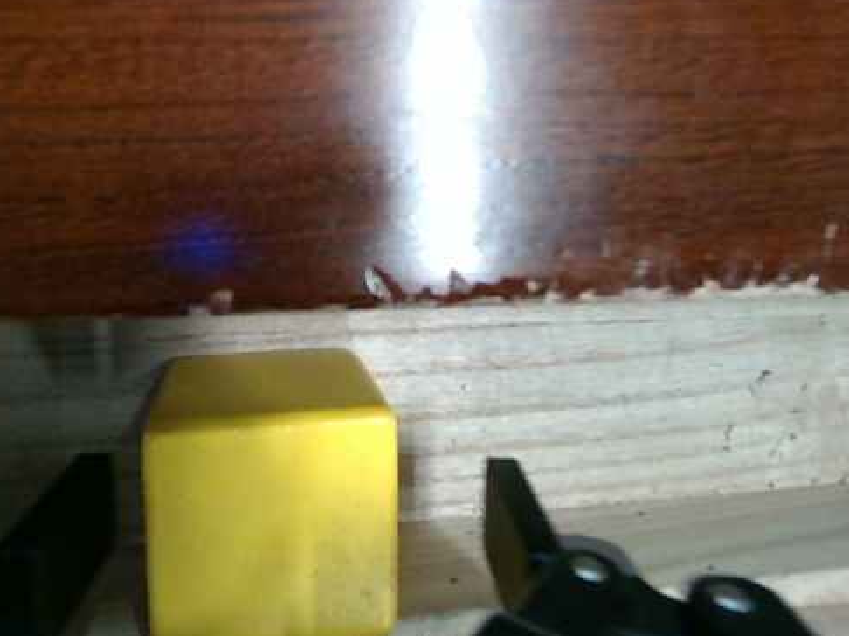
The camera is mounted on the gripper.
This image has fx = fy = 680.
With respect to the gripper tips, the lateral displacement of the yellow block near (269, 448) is 5 millimetres left.
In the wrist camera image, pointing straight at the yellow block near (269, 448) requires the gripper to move up.
